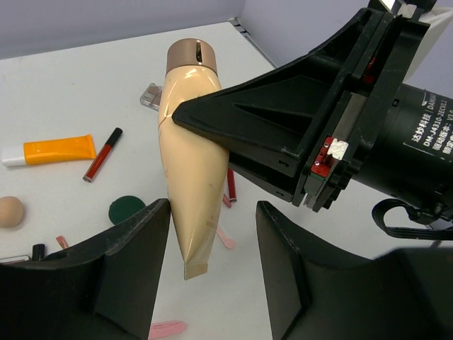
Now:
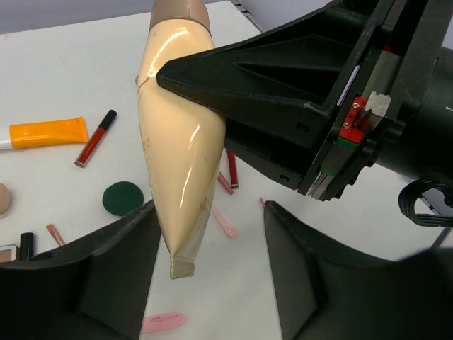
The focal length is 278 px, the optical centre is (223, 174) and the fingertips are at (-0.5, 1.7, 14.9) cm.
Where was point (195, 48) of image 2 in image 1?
[203, 90]
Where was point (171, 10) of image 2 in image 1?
[183, 58]
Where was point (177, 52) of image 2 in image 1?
[188, 94]
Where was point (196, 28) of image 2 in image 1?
[204, 72]
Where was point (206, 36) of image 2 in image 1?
[213, 77]
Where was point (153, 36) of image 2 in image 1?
[169, 81]
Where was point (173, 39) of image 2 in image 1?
[184, 83]
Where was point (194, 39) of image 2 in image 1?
[202, 82]
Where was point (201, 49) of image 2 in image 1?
[207, 92]
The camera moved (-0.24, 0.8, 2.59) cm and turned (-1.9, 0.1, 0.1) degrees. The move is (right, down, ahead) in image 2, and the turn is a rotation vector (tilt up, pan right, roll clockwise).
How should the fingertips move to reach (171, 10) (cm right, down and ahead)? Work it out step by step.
Match in image 1: (183, 58)
Lens distortion: small
Corrected for the turn = (183, 58) rotated by (1.9, -0.1, -0.1) degrees = (182, 47)
Disparity in y = 47 - 10 = 37 px
Pixels from centre = 47 - 174 = -127 px
Depth = (focal length · move down - pixels from centre · move ahead) / disparity = (278 · 0.8 - (-127) · 2.59) / 37 = (222.4 - (-328.93)) / 37 = 551.33 / 37 = 14.9 cm
Right of the camera = (x - centre x) · depth / focal length = (171 - 223) · 14.9 / 278 = -2.8 cm
Down from the camera = (y - centre y) · depth / focal length = (10 - 174) · 14.9 / 278 = -8.8 cm
From the fingertips = (right, down, depth) - fingertips = (-2.8, -8.8, 14.9) - (-0.5, 1.7, 14.9) = (-2.3, -10.5, 0.0) cm
Between the fingers? no
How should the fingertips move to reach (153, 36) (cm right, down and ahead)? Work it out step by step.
Match in image 1: (169, 81)
Lens distortion: small
Corrected for the turn = (169, 81) rotated by (1.9, -0.1, -0.1) degrees = (168, 71)
Disparity in y = 71 - 36 = 35 px
Pixels from centre = 71 - 174 = -103 px
Depth = (focal length · move down - pixels from centre · move ahead) / disparity = (278 · 0.8 - (-103) · 2.59) / 35 = (222.4 - (-266.77)) / 35 = 489.17 / 35 = 14.0 cm
Right of the camera = (x - centre x) · depth / focal length = (153 - 223) · 14.0 / 278 = -3.5 cm
Down from the camera = (y - centre y) · depth / focal length = (36 - 174) · 14.0 / 278 = -6.9 cm
From the fingertips = (right, down, depth) - fingertips = (-3.5, -6.9, 14.0) - (-0.5, 1.7, 14.9) = (-3.0, -8.6, -0.9) cm
Between the fingers? no
